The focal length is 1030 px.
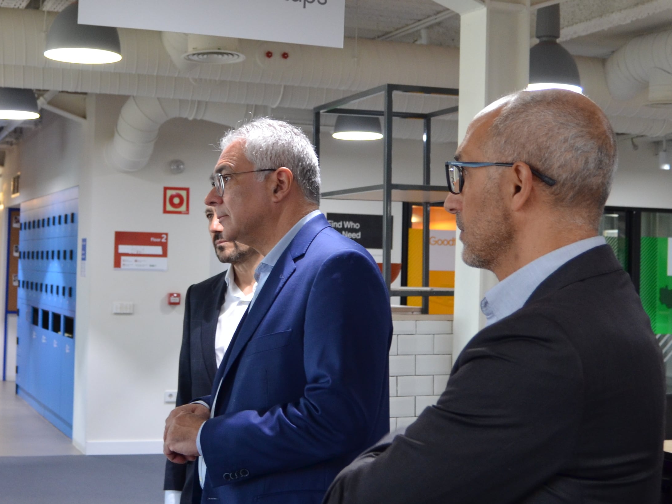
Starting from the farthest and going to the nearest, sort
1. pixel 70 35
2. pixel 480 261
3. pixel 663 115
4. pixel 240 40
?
pixel 663 115 → pixel 240 40 → pixel 70 35 → pixel 480 261

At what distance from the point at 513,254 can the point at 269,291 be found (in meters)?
0.65

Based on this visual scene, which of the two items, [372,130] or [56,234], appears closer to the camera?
[372,130]

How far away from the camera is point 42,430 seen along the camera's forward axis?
31.0 feet

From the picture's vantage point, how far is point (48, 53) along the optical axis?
5.25 metres

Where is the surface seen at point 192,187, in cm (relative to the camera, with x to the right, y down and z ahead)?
(-128, -58, 909)

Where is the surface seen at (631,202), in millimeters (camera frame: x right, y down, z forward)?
(3176, -551, 11690)

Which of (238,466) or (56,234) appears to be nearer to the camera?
(238,466)

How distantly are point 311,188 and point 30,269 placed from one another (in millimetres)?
9876

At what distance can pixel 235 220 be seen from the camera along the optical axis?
2109 mm

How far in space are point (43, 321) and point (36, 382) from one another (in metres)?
0.77

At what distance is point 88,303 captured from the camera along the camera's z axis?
8.66 metres

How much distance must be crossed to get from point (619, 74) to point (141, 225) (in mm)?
4032

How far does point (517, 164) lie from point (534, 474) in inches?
15.8

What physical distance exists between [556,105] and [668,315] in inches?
441

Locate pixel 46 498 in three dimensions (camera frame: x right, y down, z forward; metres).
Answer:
(-1.90, 1.62, 6.64)

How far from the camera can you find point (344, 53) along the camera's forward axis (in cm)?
685

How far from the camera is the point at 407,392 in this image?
5.00 m

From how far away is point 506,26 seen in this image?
4671 millimetres

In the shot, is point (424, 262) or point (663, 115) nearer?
point (424, 262)

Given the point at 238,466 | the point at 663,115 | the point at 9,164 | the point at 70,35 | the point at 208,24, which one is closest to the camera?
the point at 238,466

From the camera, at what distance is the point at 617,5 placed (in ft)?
21.8

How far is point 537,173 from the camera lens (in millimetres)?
1374
